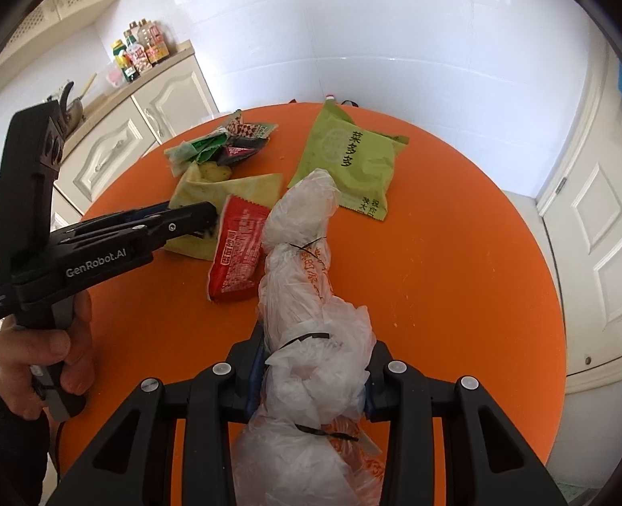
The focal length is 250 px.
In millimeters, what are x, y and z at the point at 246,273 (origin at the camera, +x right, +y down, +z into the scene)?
(-38, 12, 142)

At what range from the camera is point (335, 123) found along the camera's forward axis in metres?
0.17

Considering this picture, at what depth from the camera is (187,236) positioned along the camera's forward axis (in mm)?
169

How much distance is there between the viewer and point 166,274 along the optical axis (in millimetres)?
166

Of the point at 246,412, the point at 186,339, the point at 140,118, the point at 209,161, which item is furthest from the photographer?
the point at 140,118

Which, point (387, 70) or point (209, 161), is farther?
point (387, 70)

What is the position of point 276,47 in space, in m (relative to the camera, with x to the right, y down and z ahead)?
(-0.133, -0.819, 0.728)

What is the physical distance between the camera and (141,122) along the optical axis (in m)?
0.65

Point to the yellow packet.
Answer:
[215,190]

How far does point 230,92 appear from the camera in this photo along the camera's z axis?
3.110ft

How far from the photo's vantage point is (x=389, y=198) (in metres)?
0.17

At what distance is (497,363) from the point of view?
0.318ft

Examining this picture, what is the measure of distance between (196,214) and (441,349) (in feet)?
0.56

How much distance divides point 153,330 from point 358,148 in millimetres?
193

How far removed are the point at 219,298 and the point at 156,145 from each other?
3.058 ft

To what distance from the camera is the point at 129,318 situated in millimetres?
150

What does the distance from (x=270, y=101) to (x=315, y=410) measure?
1185 mm

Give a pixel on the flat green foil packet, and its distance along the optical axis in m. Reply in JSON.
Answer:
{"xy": [352, 162], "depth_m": 0.164}

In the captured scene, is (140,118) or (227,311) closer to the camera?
(227,311)
